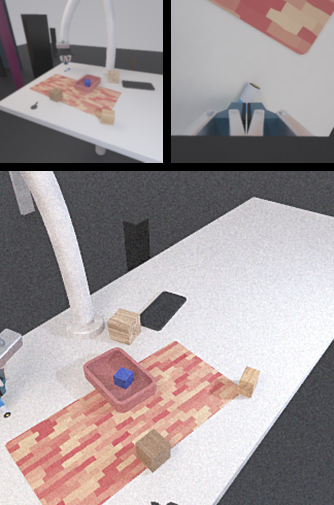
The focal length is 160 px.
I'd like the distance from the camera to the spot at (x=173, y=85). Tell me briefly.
The estimated depth of the spot at (x=173, y=85) from the camera is 16.8 cm.

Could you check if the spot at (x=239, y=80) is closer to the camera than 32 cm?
Yes.

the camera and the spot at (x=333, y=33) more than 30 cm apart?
No.

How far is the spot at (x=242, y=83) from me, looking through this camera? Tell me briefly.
The spot at (x=242, y=83) appears at a camera distance of 16.9 cm.

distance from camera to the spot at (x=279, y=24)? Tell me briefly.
The spot at (x=279, y=24) has a depth from the camera of 15.5 cm.

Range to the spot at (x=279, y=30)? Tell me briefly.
In camera coordinates, the spot at (x=279, y=30) has a depth of 15.7 cm.

